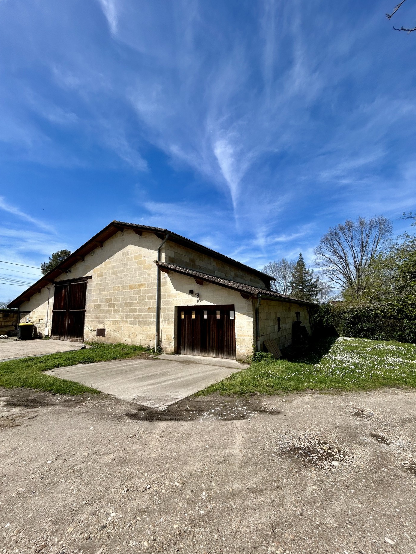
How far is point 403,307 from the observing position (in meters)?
14.7

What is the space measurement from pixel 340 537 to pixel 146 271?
10575mm

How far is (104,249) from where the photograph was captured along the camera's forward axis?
13.7m

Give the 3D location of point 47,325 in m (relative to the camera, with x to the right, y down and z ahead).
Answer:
(-11.01, 3.35, 16.40)

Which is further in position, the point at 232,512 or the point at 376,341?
the point at 376,341

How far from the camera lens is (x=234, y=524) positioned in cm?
201

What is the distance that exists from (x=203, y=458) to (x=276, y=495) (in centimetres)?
97

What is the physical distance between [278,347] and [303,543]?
893 centimetres

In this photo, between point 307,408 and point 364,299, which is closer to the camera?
point 307,408

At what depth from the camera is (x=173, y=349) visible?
1007 centimetres

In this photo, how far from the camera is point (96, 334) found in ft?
42.5

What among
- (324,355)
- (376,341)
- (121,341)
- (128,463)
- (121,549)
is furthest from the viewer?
(376,341)

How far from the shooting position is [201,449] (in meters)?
3.13

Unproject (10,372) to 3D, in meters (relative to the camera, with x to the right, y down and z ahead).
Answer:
(-5.96, 2.89, 7.22)

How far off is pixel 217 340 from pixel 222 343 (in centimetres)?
25

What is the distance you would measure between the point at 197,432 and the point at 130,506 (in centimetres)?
153

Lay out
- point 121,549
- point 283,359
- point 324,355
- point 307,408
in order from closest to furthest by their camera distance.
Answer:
point 121,549 → point 307,408 → point 283,359 → point 324,355

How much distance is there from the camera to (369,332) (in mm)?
16412

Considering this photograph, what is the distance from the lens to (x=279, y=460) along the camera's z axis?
288 centimetres

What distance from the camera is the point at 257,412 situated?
431cm

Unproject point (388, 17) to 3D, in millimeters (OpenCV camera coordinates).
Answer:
(2156, -3094, 2894)

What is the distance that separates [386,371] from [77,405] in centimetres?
838

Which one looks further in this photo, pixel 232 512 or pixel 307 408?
pixel 307 408
